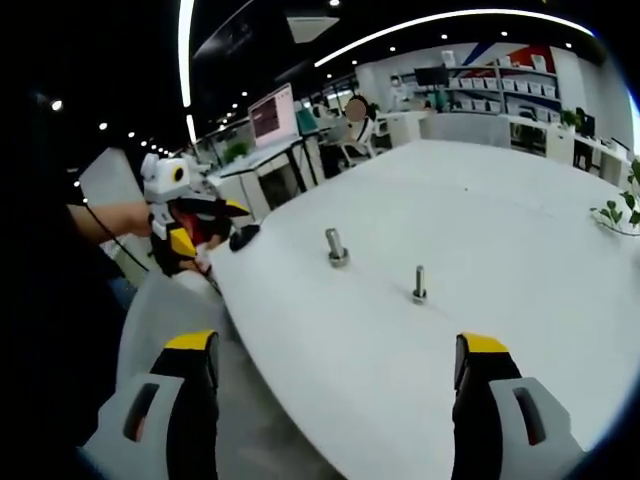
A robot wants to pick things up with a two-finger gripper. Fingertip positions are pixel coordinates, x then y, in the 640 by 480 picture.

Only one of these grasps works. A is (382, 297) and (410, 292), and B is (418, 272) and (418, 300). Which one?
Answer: B

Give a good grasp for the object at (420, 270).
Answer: [[406, 287], [433, 283]]

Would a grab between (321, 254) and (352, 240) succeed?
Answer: Yes

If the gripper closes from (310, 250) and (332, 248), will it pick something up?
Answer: No

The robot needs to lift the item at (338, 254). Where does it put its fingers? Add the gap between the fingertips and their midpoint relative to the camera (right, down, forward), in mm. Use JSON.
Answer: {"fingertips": [[320, 249], [351, 241]], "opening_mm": 53, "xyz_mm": [13, 1, 352]}

